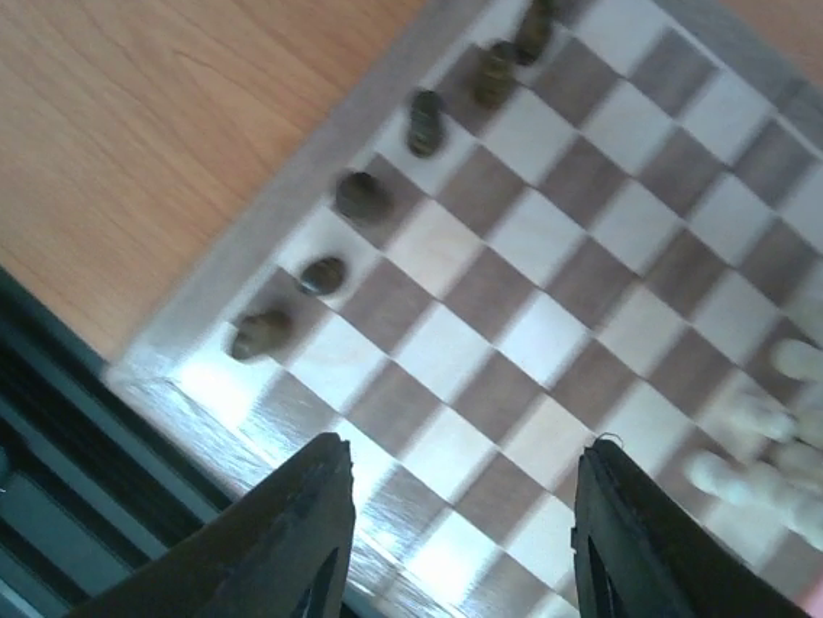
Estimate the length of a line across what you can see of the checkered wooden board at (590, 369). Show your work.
Physical span ≈ 26.2 cm
Opposite edges: (355, 160), (811, 565)
Span in pixels = sqrt((811 - 355)^2 + (565 - 160)^2) = 610 px
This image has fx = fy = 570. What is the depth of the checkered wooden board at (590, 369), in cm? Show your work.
Distance from the camera = focal length * physical span / span in pixels = 570 * 26.2 / 610 = 24.5 cm
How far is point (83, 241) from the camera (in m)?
0.250
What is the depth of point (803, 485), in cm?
22.6
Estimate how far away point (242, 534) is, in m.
0.058
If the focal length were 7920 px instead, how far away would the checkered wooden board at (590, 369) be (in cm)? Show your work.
Distance from the camera = focal length * physical span / span in pixels = 7920 * 26.2 / 610 = 340.2 cm
